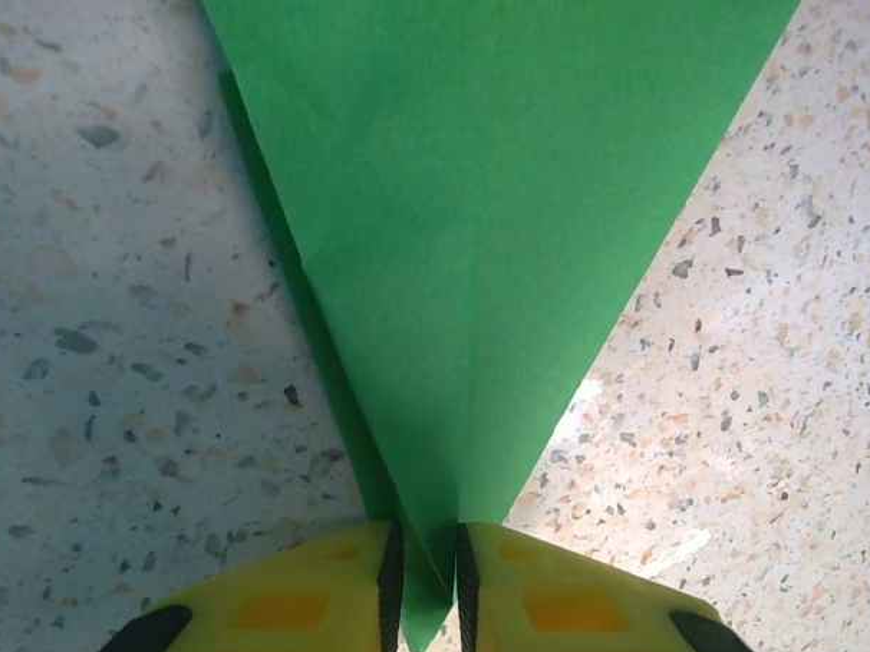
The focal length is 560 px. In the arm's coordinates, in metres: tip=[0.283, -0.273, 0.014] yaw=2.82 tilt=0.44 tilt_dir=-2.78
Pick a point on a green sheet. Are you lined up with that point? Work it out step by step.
Green sheet: pixel (487, 164)
Spot straight below the gripper: (427, 545)
Offset right in the picture ≈ 0.009 m
Offset up in the picture ≈ 0.061 m
Picture right, in the arm's axes = (cos(yaw), sin(yaw)) = (cos(2.82), sin(2.82)) = (-0.949, 0.316)
Picture up, in the arm's axes = (-sin(yaw), cos(yaw)) = (-0.316, -0.949)
Move = offset right · picture right + offset up · picture up = 0.009 · (-0.949, 0.316) + 0.061 · (-0.316, -0.949) = (-0.028, -0.055) m
Goal = tip + move = (0.283, -0.273) + (-0.028, -0.055) = (0.255, -0.328) m
Distance to move = √((-0.028)² + (-0.055)²) = 0.062 m
Lined up (within 0.02 m)? 0.062 ≥ 0.02, so no
